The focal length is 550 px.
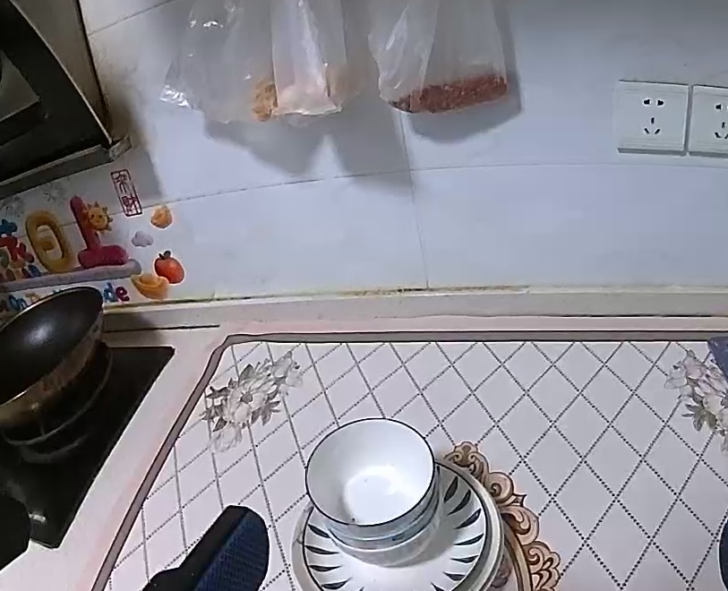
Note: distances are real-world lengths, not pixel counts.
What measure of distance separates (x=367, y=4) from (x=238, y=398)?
0.549 metres

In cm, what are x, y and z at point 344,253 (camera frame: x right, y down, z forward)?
(-3.0, -6.1, 82.4)

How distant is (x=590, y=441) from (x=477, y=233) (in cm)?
32.0

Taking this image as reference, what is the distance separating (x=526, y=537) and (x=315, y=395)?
1.164ft

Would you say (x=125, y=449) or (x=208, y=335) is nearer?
(x=125, y=449)

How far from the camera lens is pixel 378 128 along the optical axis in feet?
2.276

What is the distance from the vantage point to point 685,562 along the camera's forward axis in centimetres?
41.8

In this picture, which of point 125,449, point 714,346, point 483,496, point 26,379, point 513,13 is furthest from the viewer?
point 26,379

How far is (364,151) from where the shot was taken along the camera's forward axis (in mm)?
717

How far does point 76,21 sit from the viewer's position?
673mm

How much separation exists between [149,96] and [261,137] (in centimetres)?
19.3

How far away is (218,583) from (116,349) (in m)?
0.982

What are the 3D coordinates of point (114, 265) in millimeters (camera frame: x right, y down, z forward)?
(-470, -64, 959)

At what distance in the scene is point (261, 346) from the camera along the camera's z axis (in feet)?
2.883

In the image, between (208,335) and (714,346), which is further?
(208,335)

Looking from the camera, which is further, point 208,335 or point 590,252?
point 208,335

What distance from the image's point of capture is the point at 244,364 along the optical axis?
850 millimetres

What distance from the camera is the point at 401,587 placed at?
0.461 m

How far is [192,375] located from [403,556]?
516mm

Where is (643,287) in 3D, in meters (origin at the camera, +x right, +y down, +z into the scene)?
(0.392, -0.016, 0.714)

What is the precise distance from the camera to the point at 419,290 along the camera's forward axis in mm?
822

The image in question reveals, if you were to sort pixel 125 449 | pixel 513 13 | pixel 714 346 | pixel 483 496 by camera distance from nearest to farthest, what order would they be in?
pixel 483 496 < pixel 513 13 < pixel 714 346 < pixel 125 449

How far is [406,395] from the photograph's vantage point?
711 millimetres
